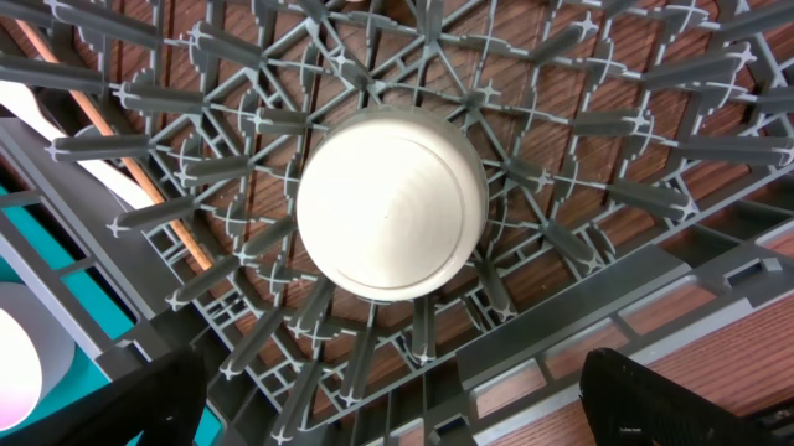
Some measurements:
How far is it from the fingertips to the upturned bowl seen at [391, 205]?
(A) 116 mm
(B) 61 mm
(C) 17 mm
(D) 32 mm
A
